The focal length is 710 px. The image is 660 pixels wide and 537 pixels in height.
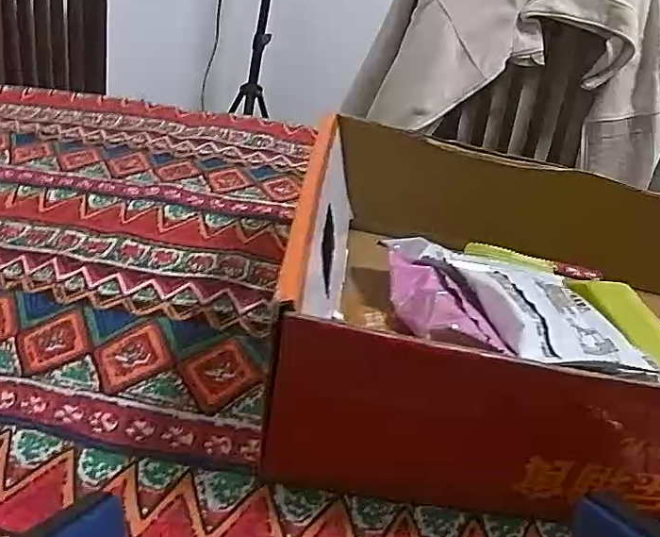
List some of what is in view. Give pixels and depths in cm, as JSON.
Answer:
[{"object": "beige jacket", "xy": [527, 36], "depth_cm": 116.6}, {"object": "red cardboard box", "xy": [593, 442], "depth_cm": 21.8}]

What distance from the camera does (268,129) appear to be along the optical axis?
577 mm

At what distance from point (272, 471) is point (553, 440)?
96 millimetres

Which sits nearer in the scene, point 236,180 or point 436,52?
point 236,180

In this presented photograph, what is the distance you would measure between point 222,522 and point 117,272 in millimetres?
165

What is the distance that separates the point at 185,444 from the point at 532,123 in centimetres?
113.8

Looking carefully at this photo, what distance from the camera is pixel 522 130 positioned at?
1.257 metres

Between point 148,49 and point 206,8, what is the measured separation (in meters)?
0.275

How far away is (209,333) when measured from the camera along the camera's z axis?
12.21 inches

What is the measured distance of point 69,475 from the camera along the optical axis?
22.1 cm

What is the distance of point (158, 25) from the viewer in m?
1.377

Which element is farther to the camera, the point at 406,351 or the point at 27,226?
the point at 27,226

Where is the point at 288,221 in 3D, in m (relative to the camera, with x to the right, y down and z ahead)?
(-0.025, -0.029, 0.427)

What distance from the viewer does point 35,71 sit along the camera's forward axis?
85.8 centimetres

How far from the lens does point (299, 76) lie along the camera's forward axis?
69.45 inches

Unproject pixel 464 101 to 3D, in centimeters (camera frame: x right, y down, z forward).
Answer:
(24.0, -30.3, 123.4)

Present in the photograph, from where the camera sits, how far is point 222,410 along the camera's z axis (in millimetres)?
267

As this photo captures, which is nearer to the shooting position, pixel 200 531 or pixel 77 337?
pixel 200 531
